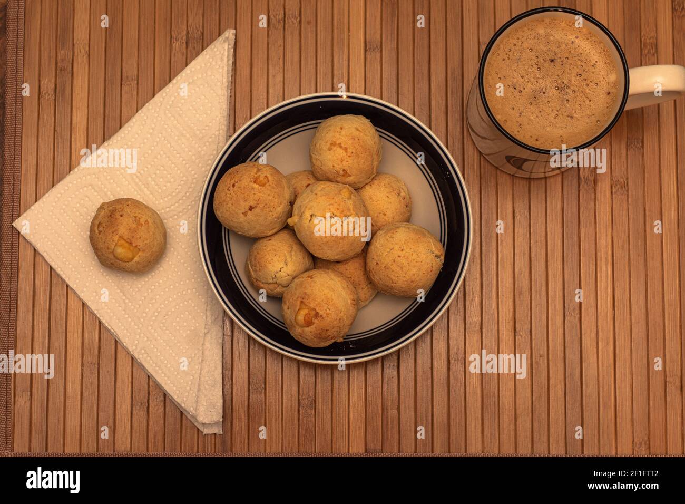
The real-world distance between the cheese bread ball near (337, 223) and the coffee foam near (551, 83) is approximately 144 millimetres.
The range from the camera to the folded white napkin is 467 millimetres.
The distance from the camera to the cheese bread ball near (337, 223) is 401 millimetres.
The depth of the blue rimmed plate near (294, 156) is 448 millimetres.
The coffee foam is at a depth of 419 millimetres.
The camera sees the point at (616, 401) at a depth of 472 millimetres.
The distance of the folded white napkin near (170, 189) from the blue rimmed plate near (294, 156) is about 82 millimetres.
